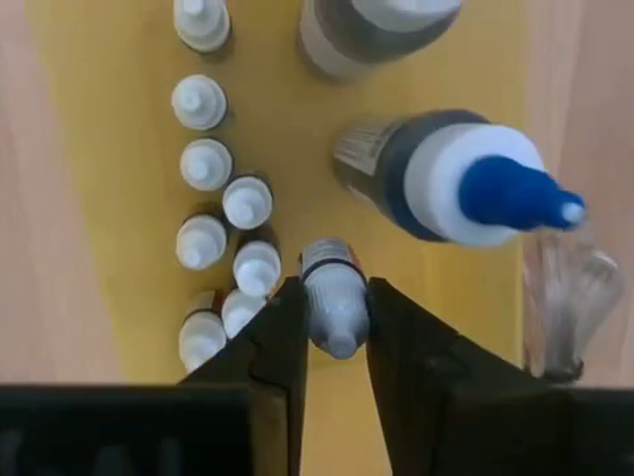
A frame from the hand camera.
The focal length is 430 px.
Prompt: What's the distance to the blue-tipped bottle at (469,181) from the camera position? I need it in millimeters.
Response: 93

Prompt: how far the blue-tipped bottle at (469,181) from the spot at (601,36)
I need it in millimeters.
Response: 162

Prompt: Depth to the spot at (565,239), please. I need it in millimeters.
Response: 187

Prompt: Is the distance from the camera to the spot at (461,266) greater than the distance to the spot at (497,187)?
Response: Yes.

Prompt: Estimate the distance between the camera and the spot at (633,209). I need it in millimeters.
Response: 220

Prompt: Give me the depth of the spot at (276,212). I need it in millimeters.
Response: 193

